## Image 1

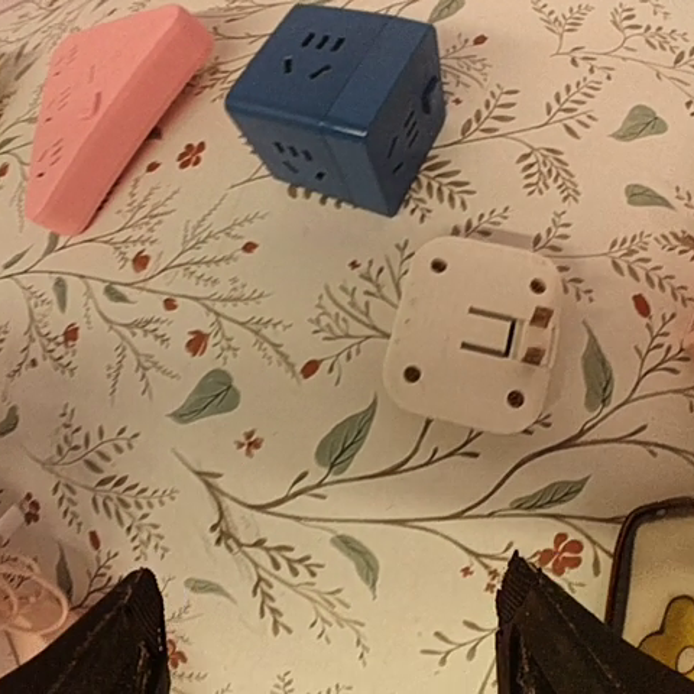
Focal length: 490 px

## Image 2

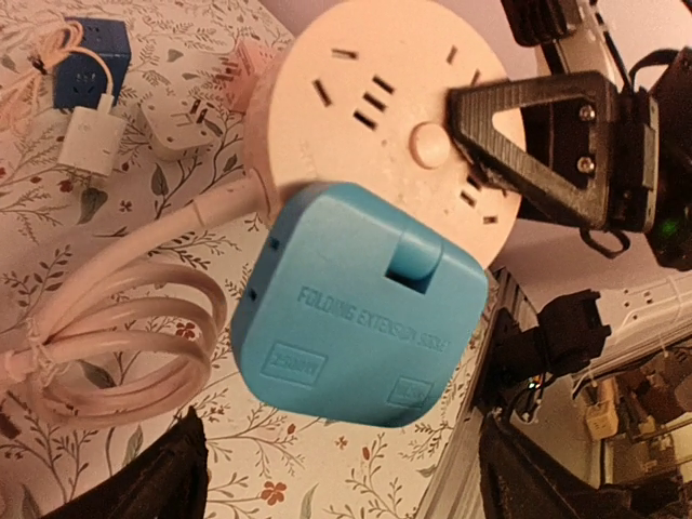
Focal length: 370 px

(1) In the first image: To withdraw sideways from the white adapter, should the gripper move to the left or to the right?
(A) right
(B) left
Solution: (B) left
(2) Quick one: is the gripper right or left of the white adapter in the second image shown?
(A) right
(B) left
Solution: (A) right
